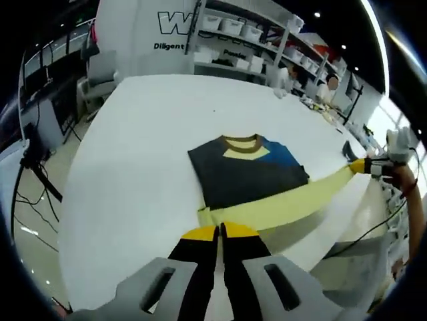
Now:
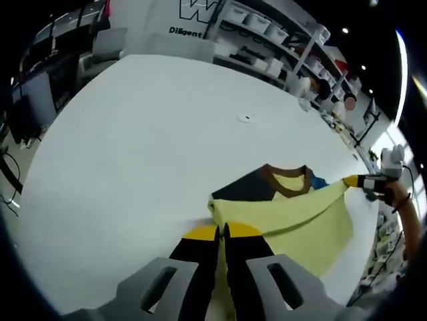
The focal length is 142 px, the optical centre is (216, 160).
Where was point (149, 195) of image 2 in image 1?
[157, 152]
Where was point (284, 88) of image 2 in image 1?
[266, 82]
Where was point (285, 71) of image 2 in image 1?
[265, 65]
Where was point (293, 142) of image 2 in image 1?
[252, 122]
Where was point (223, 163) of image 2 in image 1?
[195, 136]
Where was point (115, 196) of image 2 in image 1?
[140, 155]
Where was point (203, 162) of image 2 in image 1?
[183, 137]
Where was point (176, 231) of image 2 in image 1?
[170, 164]
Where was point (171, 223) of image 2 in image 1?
[167, 161]
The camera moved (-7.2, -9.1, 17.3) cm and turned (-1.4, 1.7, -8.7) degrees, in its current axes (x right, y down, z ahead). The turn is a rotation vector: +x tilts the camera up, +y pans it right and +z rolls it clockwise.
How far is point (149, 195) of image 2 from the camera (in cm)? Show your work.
Match in image 1: (157, 152)
Lens distortion: too large to triangulate
Depth by eye ≈ 15.1 cm
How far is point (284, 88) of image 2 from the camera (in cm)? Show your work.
Match in image 1: (266, 82)
Lens distortion: too large to triangulate
Depth by eye ≈ 151.0 cm
